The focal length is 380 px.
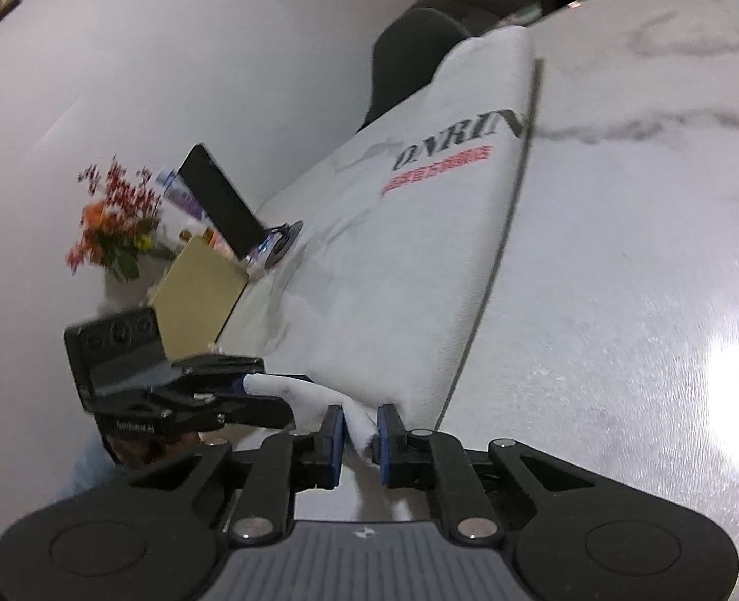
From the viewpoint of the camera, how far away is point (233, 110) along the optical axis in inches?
38.39

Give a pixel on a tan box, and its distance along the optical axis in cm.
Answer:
[197, 297], 52.7 cm

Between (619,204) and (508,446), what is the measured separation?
0.119 meters

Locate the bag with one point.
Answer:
(412, 277)

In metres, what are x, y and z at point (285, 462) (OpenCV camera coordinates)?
(-0.019, 0.036, 0.078)

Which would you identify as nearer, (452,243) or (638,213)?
(638,213)

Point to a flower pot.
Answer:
(115, 226)

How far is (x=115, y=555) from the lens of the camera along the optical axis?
0.038 m

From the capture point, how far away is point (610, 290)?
0.400ft

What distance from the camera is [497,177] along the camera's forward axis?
195 millimetres

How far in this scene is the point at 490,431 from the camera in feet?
0.428

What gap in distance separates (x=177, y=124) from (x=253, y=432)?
0.953 m

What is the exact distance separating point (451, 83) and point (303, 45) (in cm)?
113.2

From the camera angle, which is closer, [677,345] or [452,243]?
[677,345]

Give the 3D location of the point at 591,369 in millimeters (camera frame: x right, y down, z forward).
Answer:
(76, 22, 112)

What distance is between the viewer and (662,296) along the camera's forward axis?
102mm

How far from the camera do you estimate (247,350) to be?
407mm

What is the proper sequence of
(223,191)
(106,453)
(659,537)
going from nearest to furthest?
(659,537)
(106,453)
(223,191)

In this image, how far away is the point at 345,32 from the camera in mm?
1213

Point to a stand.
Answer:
[284,245]

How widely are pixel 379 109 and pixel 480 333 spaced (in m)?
1.209
